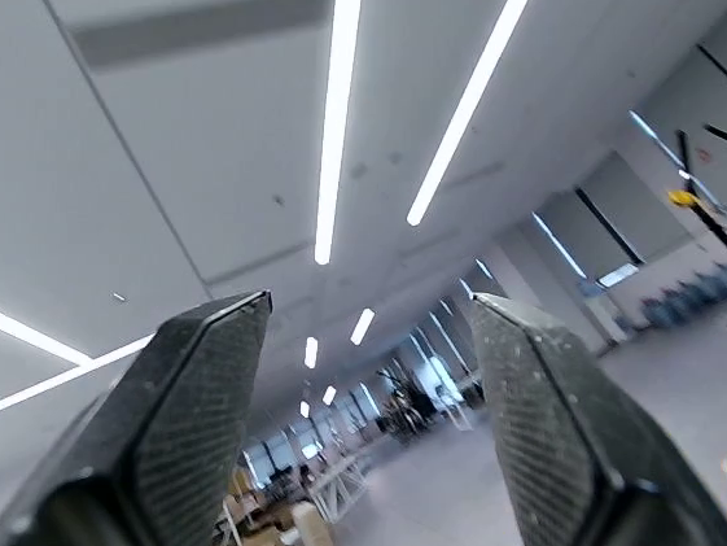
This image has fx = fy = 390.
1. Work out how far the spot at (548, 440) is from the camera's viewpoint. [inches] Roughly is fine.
2 inches
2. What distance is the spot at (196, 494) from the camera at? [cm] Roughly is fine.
7 centimeters
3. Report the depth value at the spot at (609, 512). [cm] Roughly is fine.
5 centimeters
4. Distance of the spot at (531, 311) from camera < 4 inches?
yes
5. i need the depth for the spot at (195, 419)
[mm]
65 millimeters
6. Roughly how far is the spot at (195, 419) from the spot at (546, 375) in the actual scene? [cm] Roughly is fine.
6 centimeters
